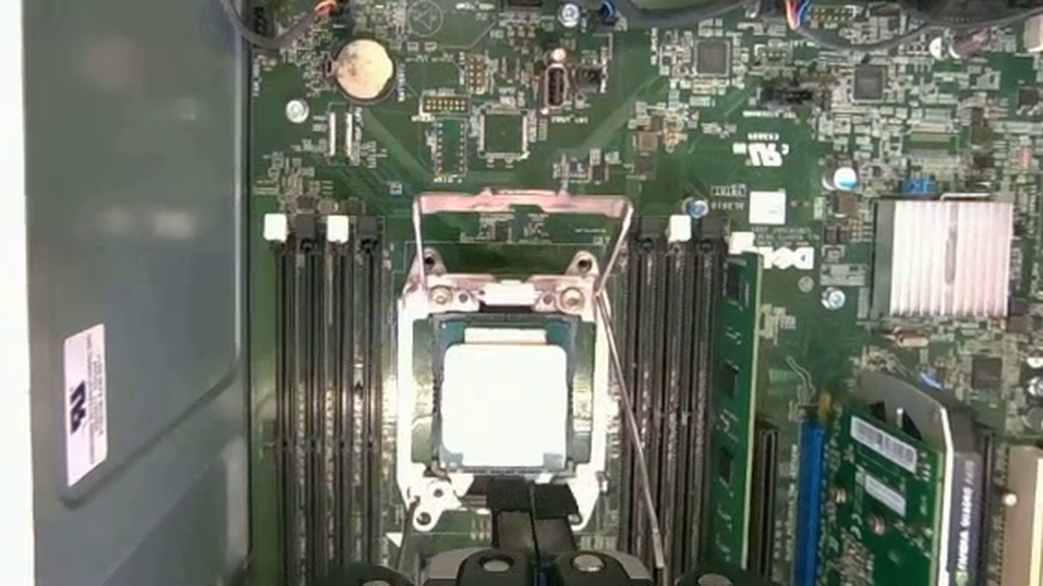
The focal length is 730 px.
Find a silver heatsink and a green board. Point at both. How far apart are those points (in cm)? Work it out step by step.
Silver heatsink: pixel (942, 251), depth ≈ 26.0 cm
Green board: pixel (734, 115), depth ≈ 26.4 cm
Difference in the image plane ≈ 8.9 cm
Depth difference = 26.4 − 26.0 = 0.4 cm
Total distance = √(difference in the image plane² + depth difference²) = √(8.9² + 0.4²) = 8.9 cm
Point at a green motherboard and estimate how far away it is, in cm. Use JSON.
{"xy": [787, 168], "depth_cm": 26.6}
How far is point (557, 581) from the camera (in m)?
0.11
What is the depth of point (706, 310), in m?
0.27
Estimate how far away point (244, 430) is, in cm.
26.4
